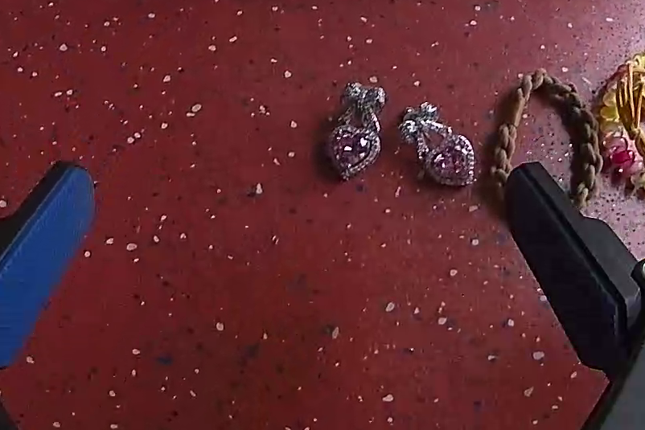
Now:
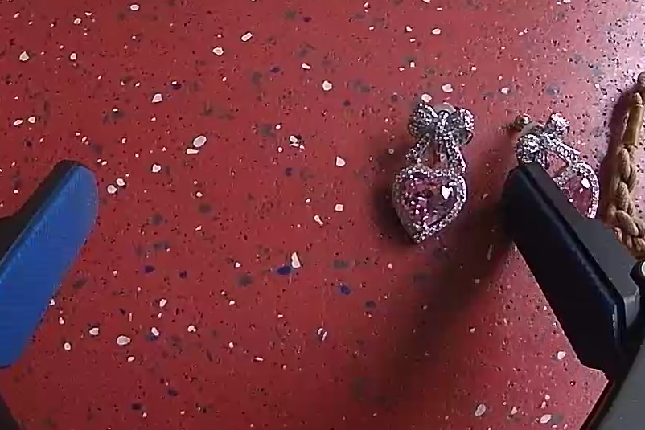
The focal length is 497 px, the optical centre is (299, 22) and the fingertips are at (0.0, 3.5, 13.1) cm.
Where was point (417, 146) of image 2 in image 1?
[346, 113]
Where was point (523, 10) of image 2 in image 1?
[436, 28]
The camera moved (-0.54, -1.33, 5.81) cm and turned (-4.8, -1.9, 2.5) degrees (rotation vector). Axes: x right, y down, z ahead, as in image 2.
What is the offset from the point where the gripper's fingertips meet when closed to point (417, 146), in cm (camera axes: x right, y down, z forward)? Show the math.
Same point in image 1: (346, 113)
Lens distortion: small
With the camera's turn undone = (346, 113) rotated by (4.8, 1.9, -2.5) degrees = (365, 68)
Disparity in y = 68 − 146 = -78 px
Pixels from centre = 68 − 22 = 46 px
Depth = (focal length × move down − pixels from centre × move ahead) / disparity = (497 × (-1.33) − 46 × 5.81) / (-78) = (-661.01 − 267.26) / (-78) = -928.27 / (-78) = 11.9 cm
Right of the camera ≈ 3.0 cm
Down from the camera ≈ 3.1 cm
From the fingertips = (right, down, depth) − fingertips = (3.0, 3.1, 11.9) − (0.0, 3.5, 13.1) = (3.0, -0.4, -1.2) cm
Is that point where the fingertips would close? maybe
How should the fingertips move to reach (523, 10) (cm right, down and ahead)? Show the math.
Same point in image 1: (436, 28)
Lens distortion: too large to triangulate
Depth by eye ≈ 14.4 cm
Right of the camera ≈ 7.0 cm
Down from the camera ≈ -0.4 cm
From the fingertips = (right, down, depth) − fingertips = (7.0, -0.4, 14.4) − (0.0, 3.5, 13.1) = (7.0, -3.9, 1.3) cm
Is that point where the fingertips would close? no
